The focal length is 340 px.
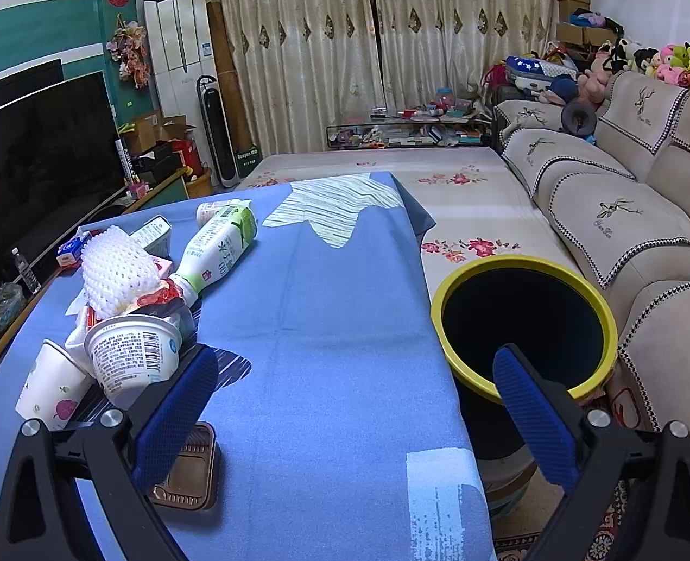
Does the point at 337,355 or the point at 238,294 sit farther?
the point at 238,294

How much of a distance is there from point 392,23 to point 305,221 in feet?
8.718

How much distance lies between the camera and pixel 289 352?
296 millimetres

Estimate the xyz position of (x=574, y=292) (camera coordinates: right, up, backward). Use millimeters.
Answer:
(310, -22, -376)

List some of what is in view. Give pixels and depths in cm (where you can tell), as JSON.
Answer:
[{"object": "brown tray", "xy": [190, 476], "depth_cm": 19.8}, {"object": "sofa", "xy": [657, 204]}, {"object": "tub", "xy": [133, 353], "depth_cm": 21.5}]

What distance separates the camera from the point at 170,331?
252 millimetres

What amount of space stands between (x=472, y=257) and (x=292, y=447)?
115.7 centimetres

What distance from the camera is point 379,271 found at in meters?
0.369

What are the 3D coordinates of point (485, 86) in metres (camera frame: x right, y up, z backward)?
(1.152, 1.571, -2.222)

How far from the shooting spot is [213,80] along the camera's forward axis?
2078 mm

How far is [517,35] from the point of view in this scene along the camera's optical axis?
1.929m

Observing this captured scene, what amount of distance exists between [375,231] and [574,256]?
1.063m

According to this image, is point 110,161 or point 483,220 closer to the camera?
point 483,220

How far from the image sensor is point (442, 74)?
7.784ft

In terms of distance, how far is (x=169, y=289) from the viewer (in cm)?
28.1

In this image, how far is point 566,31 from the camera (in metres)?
1.522

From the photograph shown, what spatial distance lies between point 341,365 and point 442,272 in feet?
3.206

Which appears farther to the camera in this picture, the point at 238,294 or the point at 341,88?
the point at 341,88
